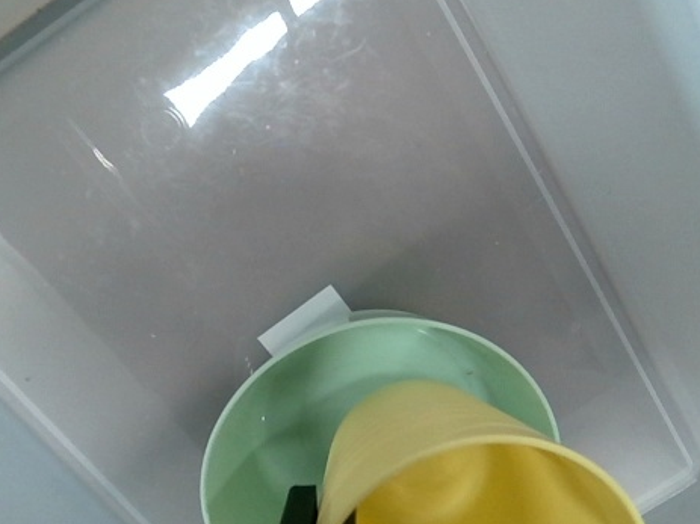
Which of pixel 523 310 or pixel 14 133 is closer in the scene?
pixel 14 133

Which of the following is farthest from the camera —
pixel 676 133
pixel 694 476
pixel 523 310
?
pixel 694 476

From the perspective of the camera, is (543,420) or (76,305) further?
(76,305)

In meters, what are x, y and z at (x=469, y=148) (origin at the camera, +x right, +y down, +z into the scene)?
(0.043, -0.041, 0.214)

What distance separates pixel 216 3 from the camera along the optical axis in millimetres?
196

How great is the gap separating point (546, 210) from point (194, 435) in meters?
0.161

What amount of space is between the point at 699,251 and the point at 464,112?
0.298ft

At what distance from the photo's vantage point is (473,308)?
0.227m

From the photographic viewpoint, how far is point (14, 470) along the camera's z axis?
200 mm

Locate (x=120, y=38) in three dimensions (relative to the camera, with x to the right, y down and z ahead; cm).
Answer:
(-7.5, -7.2, 19.5)

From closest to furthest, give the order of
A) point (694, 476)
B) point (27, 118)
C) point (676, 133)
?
point (676, 133), point (27, 118), point (694, 476)

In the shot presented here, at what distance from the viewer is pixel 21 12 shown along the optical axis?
187 mm

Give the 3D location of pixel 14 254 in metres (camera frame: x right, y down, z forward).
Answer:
(-0.117, -0.002, 0.206)

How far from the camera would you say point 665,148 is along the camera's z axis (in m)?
0.175

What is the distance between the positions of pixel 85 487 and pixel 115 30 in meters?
0.167

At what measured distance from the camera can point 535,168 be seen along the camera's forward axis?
8.57 inches

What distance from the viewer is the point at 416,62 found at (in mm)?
206

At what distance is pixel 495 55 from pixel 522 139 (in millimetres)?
31

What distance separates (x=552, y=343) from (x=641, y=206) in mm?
64

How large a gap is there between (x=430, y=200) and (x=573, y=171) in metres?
0.055

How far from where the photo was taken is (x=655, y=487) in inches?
9.88

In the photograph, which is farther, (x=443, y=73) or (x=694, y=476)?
(x=694, y=476)

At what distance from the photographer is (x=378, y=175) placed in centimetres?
21.3
